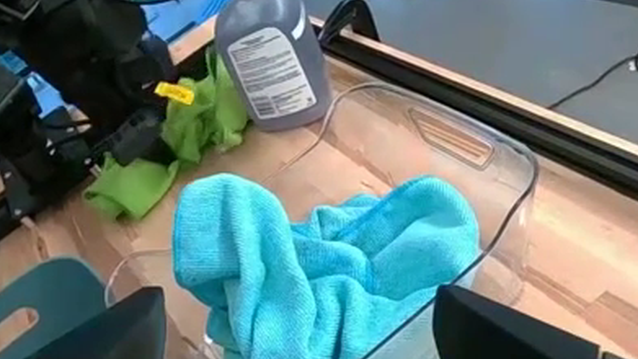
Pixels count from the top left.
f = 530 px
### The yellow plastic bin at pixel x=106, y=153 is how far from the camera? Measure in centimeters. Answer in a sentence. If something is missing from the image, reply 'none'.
none

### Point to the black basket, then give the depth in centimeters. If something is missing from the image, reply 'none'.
none

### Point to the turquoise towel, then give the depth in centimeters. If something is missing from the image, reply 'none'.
x=294, y=291, 31.0 centimetres

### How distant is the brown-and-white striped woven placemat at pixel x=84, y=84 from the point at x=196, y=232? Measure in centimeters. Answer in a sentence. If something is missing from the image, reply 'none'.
none

